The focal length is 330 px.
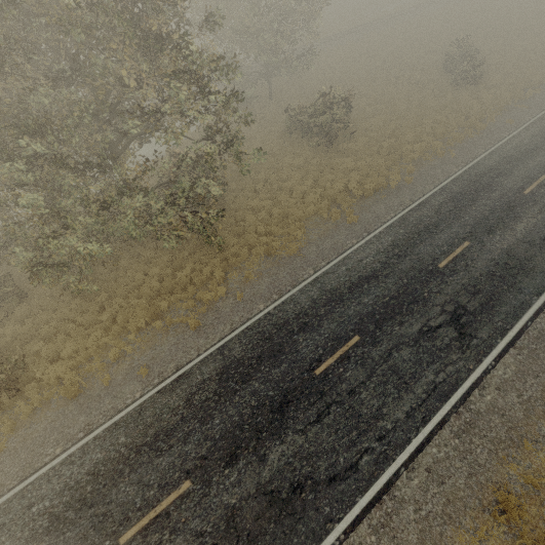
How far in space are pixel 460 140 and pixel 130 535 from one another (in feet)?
87.2

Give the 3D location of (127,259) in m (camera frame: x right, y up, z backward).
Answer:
(-7.91, 0.73, -18.29)

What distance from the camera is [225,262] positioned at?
55.2 feet

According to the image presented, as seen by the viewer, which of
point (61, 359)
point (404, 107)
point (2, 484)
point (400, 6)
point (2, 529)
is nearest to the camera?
point (2, 529)

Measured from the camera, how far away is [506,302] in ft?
41.2

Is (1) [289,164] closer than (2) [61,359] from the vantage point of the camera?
No

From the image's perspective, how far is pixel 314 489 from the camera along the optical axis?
30.7 feet

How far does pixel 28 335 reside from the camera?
49.8 ft

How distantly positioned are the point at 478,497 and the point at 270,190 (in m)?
17.7

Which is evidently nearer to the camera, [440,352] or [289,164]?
[440,352]

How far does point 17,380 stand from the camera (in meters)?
14.1

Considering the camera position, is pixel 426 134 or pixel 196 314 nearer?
pixel 196 314

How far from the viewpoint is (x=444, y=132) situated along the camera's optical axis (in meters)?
22.9

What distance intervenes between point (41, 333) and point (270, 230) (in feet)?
39.1

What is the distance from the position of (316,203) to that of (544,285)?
11.5m

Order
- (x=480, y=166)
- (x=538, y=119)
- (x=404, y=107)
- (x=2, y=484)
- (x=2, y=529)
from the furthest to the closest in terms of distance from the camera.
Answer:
(x=404, y=107), (x=538, y=119), (x=480, y=166), (x=2, y=484), (x=2, y=529)

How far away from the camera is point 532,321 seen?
12.0 meters

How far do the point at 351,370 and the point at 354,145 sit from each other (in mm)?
17482

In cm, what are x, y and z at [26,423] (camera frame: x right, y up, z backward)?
(-917, -563, -1251)

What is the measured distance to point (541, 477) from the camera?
885cm

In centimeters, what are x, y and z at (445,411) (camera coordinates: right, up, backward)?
(554, -442, -1028)

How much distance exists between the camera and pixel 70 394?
12.7 meters

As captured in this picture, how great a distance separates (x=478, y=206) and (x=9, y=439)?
2265 centimetres
